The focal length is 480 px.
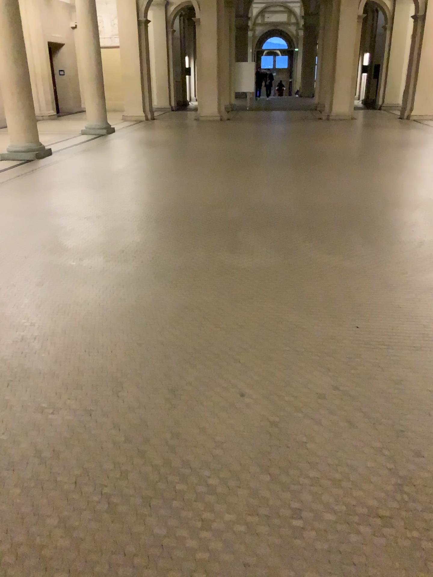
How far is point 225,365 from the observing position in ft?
8.54

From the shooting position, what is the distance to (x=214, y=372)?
2.55 metres

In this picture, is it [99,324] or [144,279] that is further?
[144,279]

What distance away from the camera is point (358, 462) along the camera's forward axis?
76.1 inches

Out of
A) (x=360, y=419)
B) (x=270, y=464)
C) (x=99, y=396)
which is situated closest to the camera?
(x=270, y=464)

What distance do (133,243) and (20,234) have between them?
124 centimetres

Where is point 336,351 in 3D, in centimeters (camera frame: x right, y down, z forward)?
(68, 39, 271)

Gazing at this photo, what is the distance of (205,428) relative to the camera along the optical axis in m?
2.13

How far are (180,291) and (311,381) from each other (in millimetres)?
1358

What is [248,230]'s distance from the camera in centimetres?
475

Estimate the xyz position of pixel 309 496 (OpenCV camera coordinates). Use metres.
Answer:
(0.35, 0.80, 1.78)

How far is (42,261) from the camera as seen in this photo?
4.11 metres

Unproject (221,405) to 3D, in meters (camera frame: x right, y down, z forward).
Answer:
(0.03, 0.59, 2.28)

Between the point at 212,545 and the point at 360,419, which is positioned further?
the point at 360,419

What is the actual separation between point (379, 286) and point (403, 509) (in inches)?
79.9

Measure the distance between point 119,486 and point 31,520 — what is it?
321mm

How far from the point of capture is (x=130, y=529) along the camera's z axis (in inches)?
65.3

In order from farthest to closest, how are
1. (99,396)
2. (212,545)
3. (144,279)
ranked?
(144,279) > (99,396) > (212,545)

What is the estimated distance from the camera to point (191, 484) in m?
1.84

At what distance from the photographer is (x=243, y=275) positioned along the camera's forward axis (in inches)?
148

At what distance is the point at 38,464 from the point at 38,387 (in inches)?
22.0

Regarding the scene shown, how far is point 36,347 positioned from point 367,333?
1973 mm

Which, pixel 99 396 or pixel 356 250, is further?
pixel 356 250
